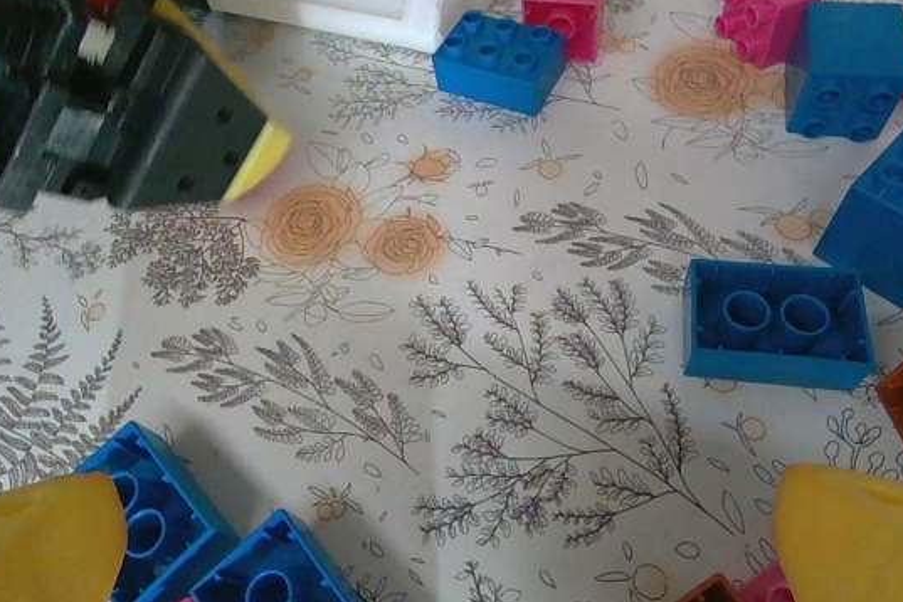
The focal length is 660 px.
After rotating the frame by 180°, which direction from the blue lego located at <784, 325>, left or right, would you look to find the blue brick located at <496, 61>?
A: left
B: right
B
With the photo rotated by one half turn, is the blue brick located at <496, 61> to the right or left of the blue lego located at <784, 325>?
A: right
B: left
A
